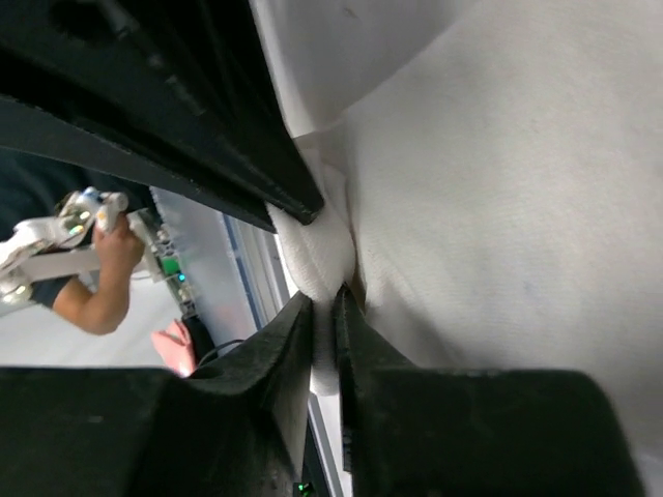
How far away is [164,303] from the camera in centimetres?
137.2

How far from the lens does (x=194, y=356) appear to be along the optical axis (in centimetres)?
68.0

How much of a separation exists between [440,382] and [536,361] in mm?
74

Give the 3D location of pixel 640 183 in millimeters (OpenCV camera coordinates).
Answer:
(48, -10, 64)

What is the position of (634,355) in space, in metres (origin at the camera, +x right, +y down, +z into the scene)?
(0.055, 0.020, 0.075)

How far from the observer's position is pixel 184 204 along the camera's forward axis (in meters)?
0.454

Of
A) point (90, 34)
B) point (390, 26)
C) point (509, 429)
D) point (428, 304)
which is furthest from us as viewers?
point (428, 304)

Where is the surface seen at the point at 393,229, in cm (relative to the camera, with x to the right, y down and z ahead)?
(1.6, -0.5, 12.6)

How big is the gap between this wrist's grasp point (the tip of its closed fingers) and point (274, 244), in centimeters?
9.7

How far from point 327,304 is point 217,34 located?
0.084 m

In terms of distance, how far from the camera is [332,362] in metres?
0.136

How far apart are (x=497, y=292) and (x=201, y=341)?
2.207 feet

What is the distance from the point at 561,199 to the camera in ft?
0.252

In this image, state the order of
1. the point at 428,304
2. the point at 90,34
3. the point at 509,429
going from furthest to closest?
the point at 428,304
the point at 90,34
the point at 509,429

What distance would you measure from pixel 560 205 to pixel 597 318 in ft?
0.077

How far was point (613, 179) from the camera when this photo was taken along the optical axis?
68 mm

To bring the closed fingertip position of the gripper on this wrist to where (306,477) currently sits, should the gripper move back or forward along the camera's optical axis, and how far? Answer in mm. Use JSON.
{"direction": "forward", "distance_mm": 173}

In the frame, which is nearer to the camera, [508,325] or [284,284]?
[508,325]

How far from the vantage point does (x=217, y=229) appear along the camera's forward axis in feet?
1.131

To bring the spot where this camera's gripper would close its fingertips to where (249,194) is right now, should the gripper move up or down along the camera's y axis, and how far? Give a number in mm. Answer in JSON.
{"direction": "up", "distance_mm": 33}

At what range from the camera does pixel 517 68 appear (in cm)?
7.5

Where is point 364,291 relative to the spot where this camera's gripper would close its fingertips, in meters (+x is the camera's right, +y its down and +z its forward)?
(0.014, -0.002, 0.001)

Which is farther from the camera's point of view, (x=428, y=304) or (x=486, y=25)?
(x=428, y=304)

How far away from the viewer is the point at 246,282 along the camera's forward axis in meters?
0.312

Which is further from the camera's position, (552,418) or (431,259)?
(431,259)

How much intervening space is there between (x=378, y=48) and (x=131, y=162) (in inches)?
2.67
